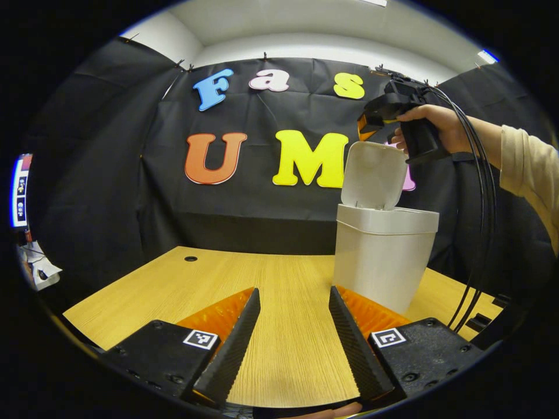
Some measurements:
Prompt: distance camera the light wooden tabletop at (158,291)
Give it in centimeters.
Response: 36 cm

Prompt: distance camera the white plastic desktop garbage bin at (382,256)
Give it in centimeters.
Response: 26 cm

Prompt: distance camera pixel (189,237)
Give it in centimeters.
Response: 74 cm

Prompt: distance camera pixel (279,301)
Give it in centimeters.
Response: 40 cm

